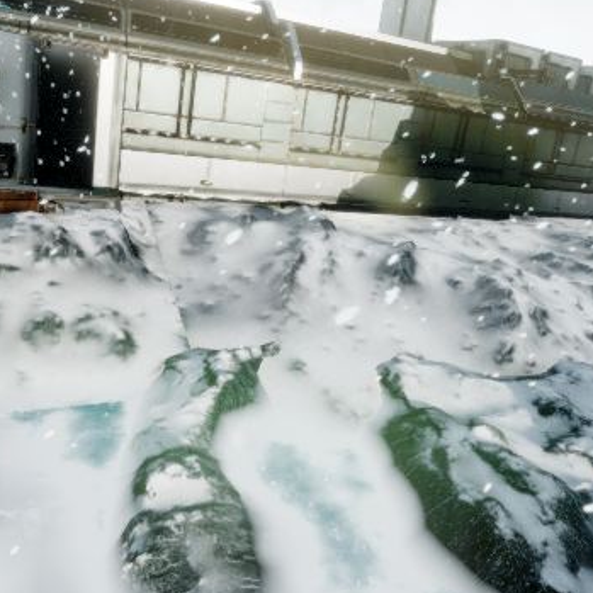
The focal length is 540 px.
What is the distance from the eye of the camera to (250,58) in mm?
11476

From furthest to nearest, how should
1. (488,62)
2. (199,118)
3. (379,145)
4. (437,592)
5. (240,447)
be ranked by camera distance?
(488,62)
(379,145)
(199,118)
(240,447)
(437,592)

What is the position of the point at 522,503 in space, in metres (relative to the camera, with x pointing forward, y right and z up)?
(5.26, 2.09, -1.86)

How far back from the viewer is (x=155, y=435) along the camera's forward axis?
5.75 m

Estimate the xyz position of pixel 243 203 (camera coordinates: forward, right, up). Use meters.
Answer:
(12.15, -1.18, 2.17)

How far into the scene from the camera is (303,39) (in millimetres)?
13393

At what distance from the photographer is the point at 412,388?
23.9 ft

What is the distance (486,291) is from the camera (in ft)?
31.0

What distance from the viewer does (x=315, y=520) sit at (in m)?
5.44

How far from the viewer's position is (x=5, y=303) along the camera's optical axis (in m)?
6.92

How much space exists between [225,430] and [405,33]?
722 inches

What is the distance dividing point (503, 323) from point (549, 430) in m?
2.52

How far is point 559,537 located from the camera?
4.99 m

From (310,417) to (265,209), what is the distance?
6.59 m

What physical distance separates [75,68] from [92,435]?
7207 mm

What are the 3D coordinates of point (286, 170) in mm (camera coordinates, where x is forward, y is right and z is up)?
(12241, -220, 2939)

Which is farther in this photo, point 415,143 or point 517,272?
point 415,143

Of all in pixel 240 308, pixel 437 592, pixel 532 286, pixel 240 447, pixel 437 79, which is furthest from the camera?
pixel 437 79

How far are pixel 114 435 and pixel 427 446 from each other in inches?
131

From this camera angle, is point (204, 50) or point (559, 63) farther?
point (559, 63)

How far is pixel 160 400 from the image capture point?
642cm

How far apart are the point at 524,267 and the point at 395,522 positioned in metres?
8.37

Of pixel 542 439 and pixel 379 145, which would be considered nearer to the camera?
pixel 542 439
